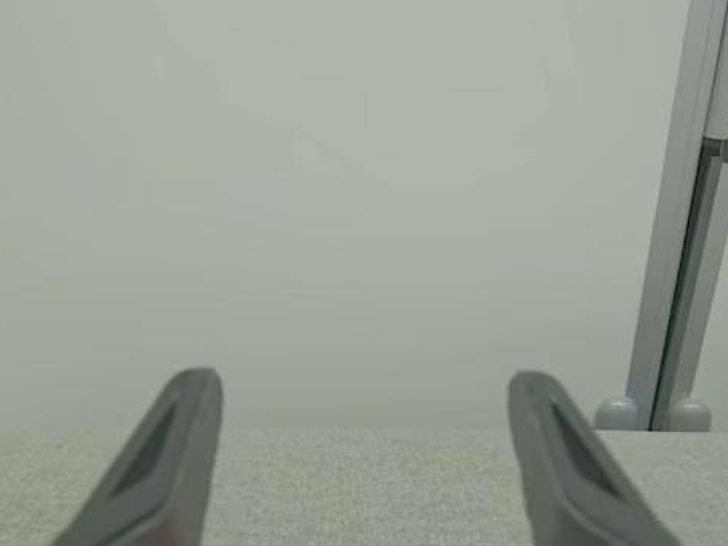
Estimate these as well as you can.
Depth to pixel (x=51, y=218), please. 673 mm
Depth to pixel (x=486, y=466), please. 387 mm
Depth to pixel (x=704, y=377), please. 697 mm
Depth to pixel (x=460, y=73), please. 619 mm
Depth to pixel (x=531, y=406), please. 94 mm
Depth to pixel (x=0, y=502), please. 359 mm
